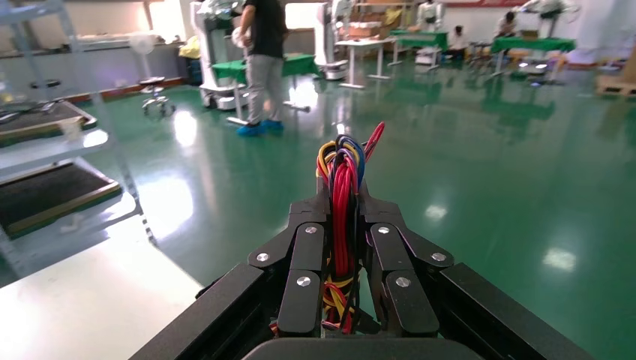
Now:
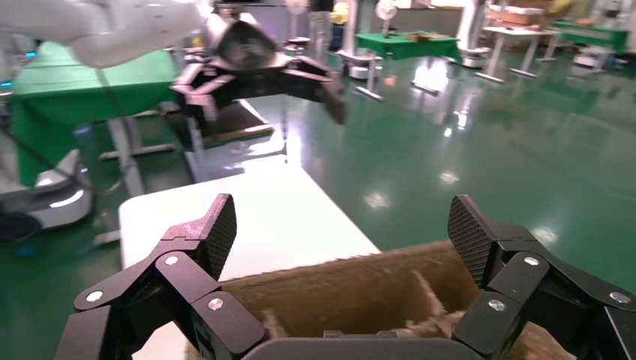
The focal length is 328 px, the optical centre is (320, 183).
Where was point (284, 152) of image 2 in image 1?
[139, 212]
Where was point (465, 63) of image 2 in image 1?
[328, 76]
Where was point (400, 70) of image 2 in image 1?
[269, 93]
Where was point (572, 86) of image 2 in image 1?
[420, 82]
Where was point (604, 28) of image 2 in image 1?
[429, 31]
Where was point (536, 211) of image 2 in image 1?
[419, 199]
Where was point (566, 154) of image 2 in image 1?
[430, 141]
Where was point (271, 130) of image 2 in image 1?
[119, 189]
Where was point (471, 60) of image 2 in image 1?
[333, 73]
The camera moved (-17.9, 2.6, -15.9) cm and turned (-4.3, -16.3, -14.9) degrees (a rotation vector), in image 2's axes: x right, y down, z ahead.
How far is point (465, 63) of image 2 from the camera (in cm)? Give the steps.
Match in image 1: (328, 76)
Lens distortion: small
Corrected for the turn = (328, 76) rotated by (4.3, 16.3, 14.9) degrees = (459, 59)
Shift in x = 459 - 465 = -6 px, too small to triangulate
Depth ~ 610.9 cm
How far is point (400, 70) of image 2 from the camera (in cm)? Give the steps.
Match in image 1: (269, 93)
Lens distortion: small
Corrected for the turn = (269, 93) rotated by (4.3, 16.3, 14.9) degrees = (391, 67)
Shift in x = 391 - 400 = -9 px, too small to triangulate
Depth ~ 533.8 cm
